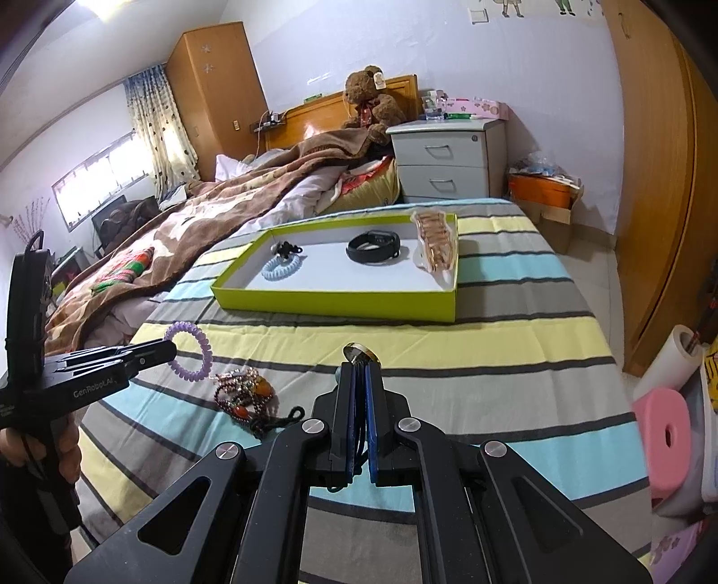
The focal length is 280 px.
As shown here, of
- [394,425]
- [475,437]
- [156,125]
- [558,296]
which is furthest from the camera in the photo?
[156,125]

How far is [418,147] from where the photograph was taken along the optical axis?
938mm

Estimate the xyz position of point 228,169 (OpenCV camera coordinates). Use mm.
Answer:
(-994, -1028, 1798)

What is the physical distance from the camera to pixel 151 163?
1.885m

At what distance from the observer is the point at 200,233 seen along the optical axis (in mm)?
761

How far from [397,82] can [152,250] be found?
1399 mm

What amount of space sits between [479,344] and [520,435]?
0.264 ft

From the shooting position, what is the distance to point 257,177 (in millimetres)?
1217

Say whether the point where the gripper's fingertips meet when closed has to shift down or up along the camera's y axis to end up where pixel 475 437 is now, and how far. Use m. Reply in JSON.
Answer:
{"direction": "down", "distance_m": 0.048}

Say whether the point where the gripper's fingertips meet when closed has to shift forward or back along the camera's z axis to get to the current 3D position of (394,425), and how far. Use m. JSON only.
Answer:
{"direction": "back", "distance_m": 0.051}

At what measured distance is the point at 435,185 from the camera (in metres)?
1.007

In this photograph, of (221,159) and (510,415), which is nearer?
(510,415)

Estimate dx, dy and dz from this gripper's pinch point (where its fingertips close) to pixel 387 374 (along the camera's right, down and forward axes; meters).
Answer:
(0.021, 0.018, 0.072)

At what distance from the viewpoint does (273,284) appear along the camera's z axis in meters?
0.335

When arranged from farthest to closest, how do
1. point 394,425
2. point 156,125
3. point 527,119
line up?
point 156,125 → point 527,119 → point 394,425

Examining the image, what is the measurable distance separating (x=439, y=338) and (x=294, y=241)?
278mm

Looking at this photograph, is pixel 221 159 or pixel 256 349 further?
pixel 221 159

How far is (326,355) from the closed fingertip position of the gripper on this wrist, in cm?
10.5

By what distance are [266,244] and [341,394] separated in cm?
35.9

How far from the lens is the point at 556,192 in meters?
0.871

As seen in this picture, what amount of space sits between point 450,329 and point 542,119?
1329 millimetres

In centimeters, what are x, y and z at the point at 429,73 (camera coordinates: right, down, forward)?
(37.7, -119.1, 104.2)

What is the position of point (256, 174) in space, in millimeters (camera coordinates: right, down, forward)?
(-543, -691, 1312)

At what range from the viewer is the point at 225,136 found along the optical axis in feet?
5.836

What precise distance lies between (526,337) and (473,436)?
0.094 m

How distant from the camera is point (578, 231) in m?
1.039

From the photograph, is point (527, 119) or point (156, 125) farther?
point (156, 125)
